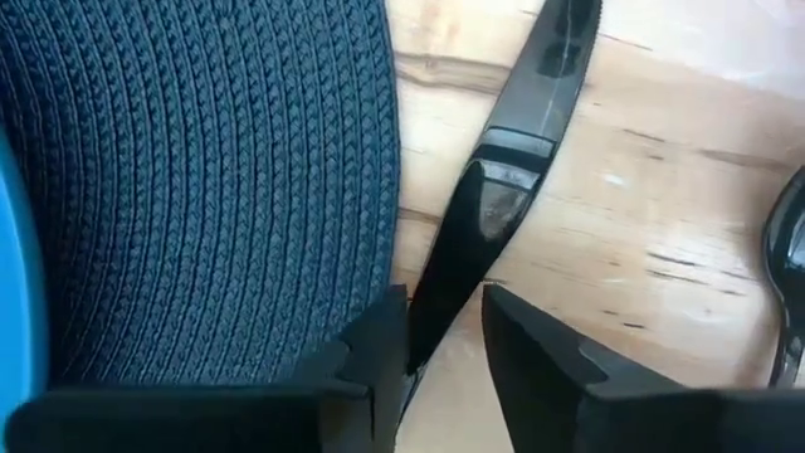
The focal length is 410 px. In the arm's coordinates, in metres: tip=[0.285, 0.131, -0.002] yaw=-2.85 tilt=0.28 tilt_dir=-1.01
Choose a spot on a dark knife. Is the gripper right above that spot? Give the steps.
Dark knife: at (503, 189)
Where the gripper would land: (441, 293)
Error right in the picture ≈ 0.016 m
Error up in the picture ≈ 0.029 m
Picture right, in the arm's axes = (cos(yaw), sin(yaw)) = (cos(-2.85), sin(-2.85)) = (-0.958, -0.287)
Picture up, in the arm's axes = (-sin(yaw), cos(yaw)) = (0.287, -0.958)
Move = error right · picture right + error up · picture up = 0.016 · (-0.958, -0.287) + 0.029 · (0.287, -0.958) = (-0.007, -0.032) m
New position = tip + move = (0.285, 0.131) + (-0.007, -0.032) = (0.278, 0.099) m
Length of the move = √((-0.007)² + (-0.032)²) = 0.033 m
Lined up (within 0.02 m)? 0.033 ≥ 0.02, so no
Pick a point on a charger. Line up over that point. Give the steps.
Charger: at (227, 189)
Where the gripper would land: (441, 293)
Error right in the picture ≈ -0.062 m
Error up in the picture ≈ 0.029 m
Picture right, in the arm's axes = (cos(yaw), sin(yaw)) = (cos(-2.85), sin(-2.85)) = (-0.958, -0.287)
Picture up, in the arm's axes = (-sin(yaw), cos(yaw)) = (0.287, -0.958)
Move = error right · picture right + error up · picture up = -0.062 · (-0.958, -0.287) + 0.029 · (0.287, -0.958) = (0.068, -0.010) m
New position = tip + move = (0.285, 0.131) + (0.068, -0.010) = (0.353, 0.121) m
Length of the move = √(0.068² + (-0.010)²) = 0.069 m
Lined up to begin with (within 0.02 m)? 0.069 ≥ 0.02, so no
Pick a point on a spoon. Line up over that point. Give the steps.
Spoon: at (790, 290)
Where the gripper would land: (441, 293)
Error right in the picture ≈ 0.090 m
Error up in the picture ≈ 0.003 m
Picture right, in the arm's axes = (cos(yaw), sin(yaw)) = (cos(-2.85), sin(-2.85)) = (-0.958, -0.287)
Picture up, in the arm's axes = (-sin(yaw), cos(yaw)) = (0.287, -0.958)
Move = error right · picture right + error up · picture up = 0.090 · (-0.958, -0.287) + 0.003 · (0.287, -0.958) = (-0.085, -0.029) m
New position = tip + move = (0.285, 0.131) + (-0.085, -0.029) = (0.200, 0.102) m
Length of the move = √((-0.085)² + (-0.029)²) = 0.090 m
Lined up to begin with (within 0.02 m)? 0.090 ≥ 0.02, so no
